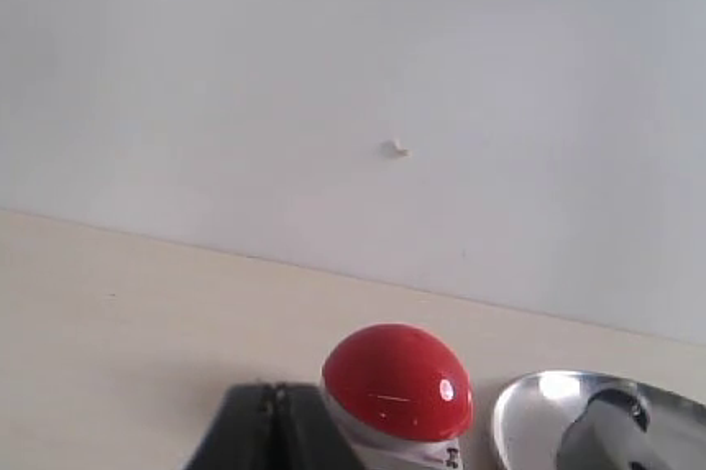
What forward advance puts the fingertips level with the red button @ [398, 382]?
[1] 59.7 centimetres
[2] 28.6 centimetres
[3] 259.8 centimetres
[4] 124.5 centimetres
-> [2]
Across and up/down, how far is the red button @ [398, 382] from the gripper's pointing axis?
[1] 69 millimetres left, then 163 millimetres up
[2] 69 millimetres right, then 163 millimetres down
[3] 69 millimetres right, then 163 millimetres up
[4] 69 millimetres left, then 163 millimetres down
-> [2]
